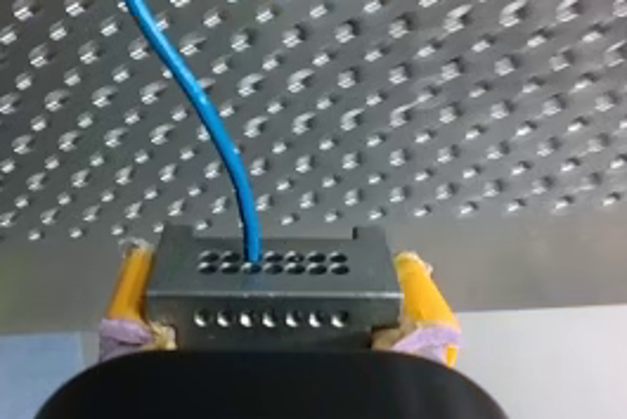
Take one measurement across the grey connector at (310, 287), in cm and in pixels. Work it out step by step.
True span ≈ 4.0 cm
Endpoints: (150, 286), (398, 289)
Span in the image = √((398 − 150)² + (289 − 286)²) = 248 px
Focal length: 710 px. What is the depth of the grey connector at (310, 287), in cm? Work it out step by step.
Distance = focal length × true span ÷ span in the image = 710 × 4.0 ÷ 248 = 11.5 cm
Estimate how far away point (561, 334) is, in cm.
40.7
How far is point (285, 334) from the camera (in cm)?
11.6
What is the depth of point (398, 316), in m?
0.12
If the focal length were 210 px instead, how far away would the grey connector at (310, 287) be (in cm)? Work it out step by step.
Distance = focal length × true span ÷ span in the image = 210 × 4.0 ÷ 248 = 3.4 cm
